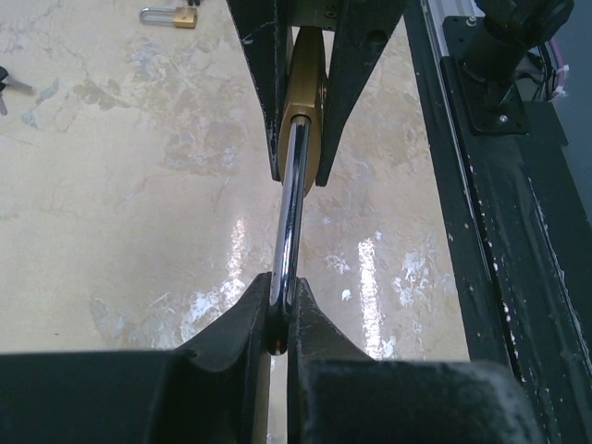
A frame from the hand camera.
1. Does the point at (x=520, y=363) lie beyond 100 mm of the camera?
yes
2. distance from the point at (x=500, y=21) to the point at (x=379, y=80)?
139 mm
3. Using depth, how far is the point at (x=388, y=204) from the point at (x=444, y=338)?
139 mm
